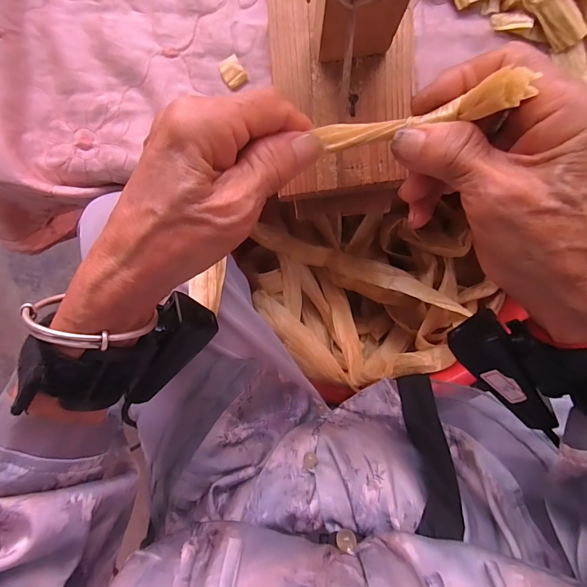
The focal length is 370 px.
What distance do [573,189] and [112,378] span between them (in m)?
0.213

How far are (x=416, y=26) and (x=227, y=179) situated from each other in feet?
0.668

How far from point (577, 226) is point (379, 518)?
0.662ft

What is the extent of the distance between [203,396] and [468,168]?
0.741 feet

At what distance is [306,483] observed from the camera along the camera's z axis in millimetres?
263

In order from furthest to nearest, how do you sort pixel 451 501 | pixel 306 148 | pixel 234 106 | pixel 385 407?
pixel 385 407 > pixel 451 501 > pixel 306 148 > pixel 234 106

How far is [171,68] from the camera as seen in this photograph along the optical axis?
260 millimetres

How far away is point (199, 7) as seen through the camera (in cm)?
26.1

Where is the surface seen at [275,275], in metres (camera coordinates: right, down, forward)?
(-0.021, -0.019, 0.375)

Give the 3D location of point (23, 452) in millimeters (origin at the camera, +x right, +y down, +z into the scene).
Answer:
(-124, 71, 163)

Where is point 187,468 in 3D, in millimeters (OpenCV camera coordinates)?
(-86, 138, 295)

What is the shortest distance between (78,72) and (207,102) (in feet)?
0.652

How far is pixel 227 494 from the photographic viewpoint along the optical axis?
0.292m

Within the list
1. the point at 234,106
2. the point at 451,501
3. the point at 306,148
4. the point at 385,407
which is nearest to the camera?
the point at 234,106

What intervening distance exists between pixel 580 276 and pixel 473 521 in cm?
18.9

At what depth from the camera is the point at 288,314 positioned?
0.367 meters

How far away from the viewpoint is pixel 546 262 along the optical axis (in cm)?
15.9

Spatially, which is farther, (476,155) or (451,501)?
(451,501)

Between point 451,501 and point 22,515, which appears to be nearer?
point 22,515

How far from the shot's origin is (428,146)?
165 mm

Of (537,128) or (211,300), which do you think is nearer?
(537,128)

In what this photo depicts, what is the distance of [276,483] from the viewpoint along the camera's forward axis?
269 mm

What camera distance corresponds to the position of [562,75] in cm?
14.9
